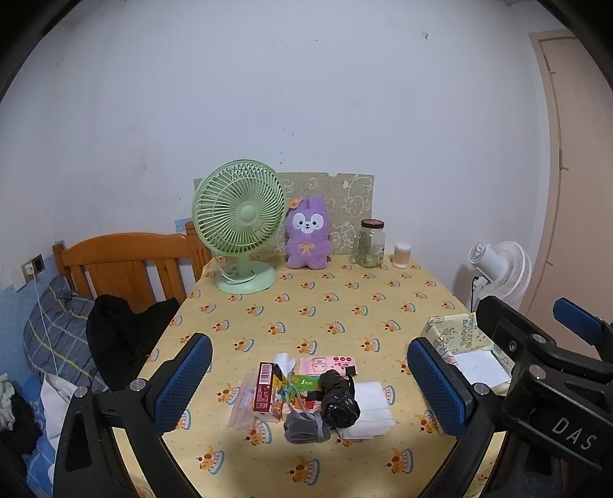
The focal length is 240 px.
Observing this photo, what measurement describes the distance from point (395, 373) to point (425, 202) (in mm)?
643

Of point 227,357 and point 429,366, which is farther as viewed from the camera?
point 227,357

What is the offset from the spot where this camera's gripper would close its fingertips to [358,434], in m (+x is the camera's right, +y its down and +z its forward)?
(0.061, 0.169, 0.101)

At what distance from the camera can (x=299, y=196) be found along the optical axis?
0.727m

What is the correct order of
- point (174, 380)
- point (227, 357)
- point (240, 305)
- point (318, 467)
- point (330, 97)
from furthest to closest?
1. point (330, 97)
2. point (240, 305)
3. point (227, 357)
4. point (318, 467)
5. point (174, 380)

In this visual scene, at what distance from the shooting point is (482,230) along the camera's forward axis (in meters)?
0.808

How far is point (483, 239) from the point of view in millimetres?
824

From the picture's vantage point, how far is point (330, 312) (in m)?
0.506

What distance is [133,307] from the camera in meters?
0.811

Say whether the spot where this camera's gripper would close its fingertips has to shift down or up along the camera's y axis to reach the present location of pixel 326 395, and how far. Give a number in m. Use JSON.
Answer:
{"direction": "down", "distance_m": 0.111}

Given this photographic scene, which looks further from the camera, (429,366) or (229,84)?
(229,84)

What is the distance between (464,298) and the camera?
3.094ft

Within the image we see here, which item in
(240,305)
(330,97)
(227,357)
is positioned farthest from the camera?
(330,97)

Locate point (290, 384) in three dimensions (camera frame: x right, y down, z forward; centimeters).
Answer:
(-2.6, 16.1, 29.9)

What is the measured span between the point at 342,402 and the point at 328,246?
527mm

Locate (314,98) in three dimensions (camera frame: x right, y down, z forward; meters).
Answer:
(0.017, -0.526, 0.596)

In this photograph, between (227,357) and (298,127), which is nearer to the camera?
(227,357)

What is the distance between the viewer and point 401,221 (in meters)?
0.781

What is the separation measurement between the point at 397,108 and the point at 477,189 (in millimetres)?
455

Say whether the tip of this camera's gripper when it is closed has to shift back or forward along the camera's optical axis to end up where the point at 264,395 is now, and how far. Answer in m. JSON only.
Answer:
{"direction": "forward", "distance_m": 0.123}

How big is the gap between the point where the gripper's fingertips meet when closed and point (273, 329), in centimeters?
34.2

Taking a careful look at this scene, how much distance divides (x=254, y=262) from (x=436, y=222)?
0.670 metres

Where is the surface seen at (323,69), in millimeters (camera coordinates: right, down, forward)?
(47, -630, 551)

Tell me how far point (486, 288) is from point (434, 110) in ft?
2.264

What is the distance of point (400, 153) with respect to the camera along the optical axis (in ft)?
2.237

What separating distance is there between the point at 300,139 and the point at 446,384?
73.4 centimetres

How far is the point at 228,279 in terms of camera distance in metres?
0.560
